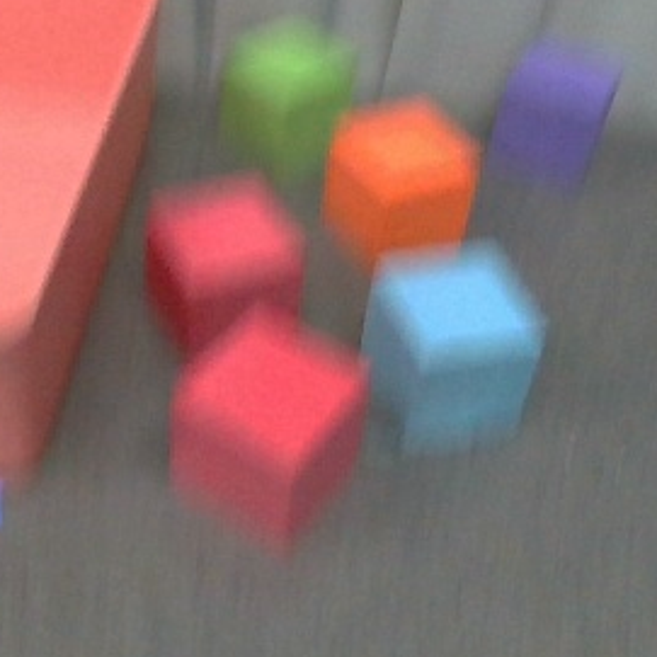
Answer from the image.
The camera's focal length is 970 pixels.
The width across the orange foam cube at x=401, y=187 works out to 9.3 centimeters.
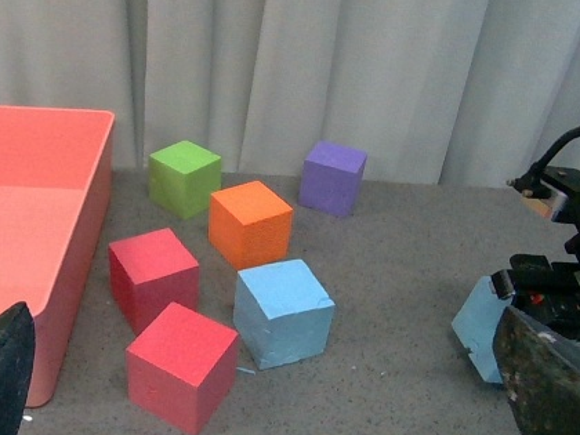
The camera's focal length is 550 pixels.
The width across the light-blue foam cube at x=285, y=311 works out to 8.6 centimeters.
